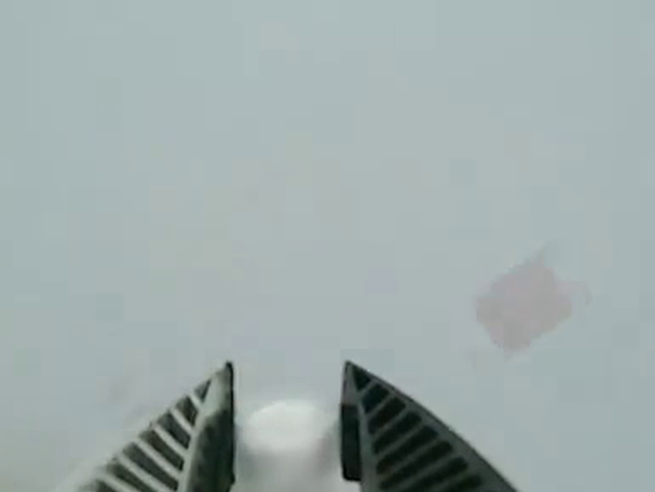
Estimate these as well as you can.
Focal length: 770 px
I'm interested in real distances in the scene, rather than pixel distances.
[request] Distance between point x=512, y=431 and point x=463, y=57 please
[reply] 27 centimetres
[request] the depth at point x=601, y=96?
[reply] 52 centimetres
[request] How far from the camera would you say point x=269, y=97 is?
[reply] 51 centimetres
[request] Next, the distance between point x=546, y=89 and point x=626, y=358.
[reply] 20 centimetres
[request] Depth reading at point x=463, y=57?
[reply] 51 centimetres
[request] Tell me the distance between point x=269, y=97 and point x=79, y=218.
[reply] 15 centimetres
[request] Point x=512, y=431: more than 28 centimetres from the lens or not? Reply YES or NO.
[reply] YES
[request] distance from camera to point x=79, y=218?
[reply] 51 centimetres
